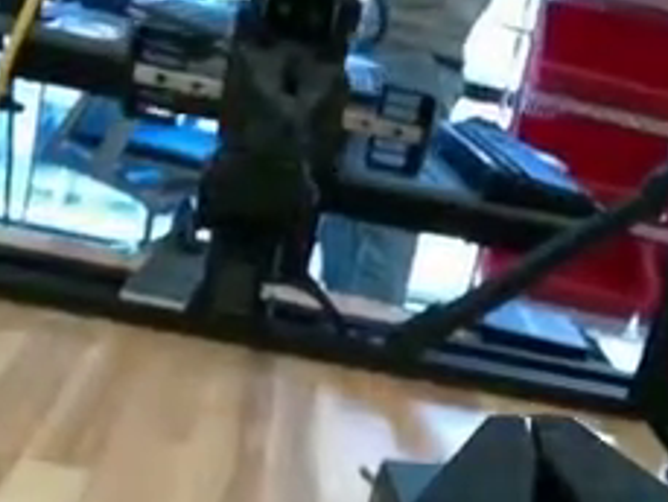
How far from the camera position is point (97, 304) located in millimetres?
762

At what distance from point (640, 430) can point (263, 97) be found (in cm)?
44.7

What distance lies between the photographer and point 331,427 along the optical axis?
0.643 m

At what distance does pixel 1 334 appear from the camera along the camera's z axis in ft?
2.253

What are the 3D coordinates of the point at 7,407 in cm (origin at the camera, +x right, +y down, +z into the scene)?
(-19.2, 9.3, 58.2)

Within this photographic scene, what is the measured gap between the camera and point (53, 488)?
0.505m

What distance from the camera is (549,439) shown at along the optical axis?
3.70 inches

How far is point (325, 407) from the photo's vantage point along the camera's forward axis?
2.227ft

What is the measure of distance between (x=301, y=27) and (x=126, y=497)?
0.301 m

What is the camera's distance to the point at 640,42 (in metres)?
3.002

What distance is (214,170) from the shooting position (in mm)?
720

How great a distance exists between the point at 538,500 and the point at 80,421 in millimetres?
533

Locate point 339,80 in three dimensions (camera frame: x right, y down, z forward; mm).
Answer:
(5, -104, 588)

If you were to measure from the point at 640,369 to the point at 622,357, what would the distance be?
0.124 m

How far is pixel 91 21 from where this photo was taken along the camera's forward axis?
1.189 meters

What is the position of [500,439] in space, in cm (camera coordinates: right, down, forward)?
(1.7, 1.9, 9.4)
